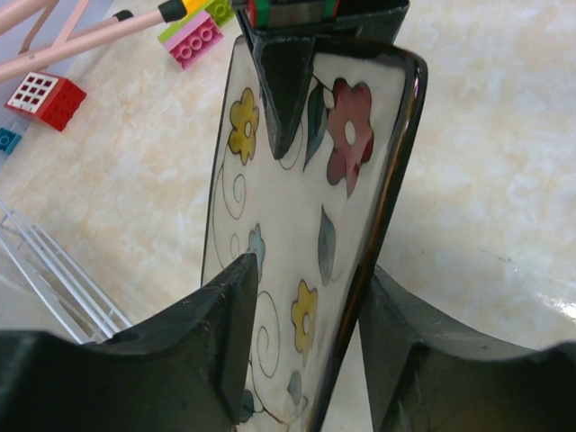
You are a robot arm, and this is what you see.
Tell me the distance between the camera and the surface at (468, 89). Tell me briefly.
I'd say 32.1 centimetres.
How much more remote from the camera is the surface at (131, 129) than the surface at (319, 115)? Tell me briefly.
Roughly 32.7 centimetres farther from the camera.
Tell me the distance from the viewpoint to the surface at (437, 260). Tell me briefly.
Roughly 27.7 centimetres from the viewpoint.
